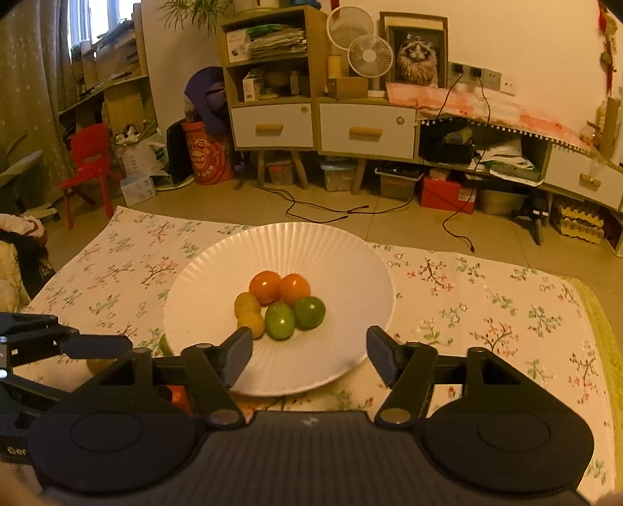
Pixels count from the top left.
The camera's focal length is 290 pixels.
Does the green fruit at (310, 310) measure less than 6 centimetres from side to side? Yes.
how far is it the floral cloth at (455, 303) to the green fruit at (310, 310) ~15.0 centimetres.
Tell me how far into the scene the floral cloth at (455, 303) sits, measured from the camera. ~26.8 centimetres.
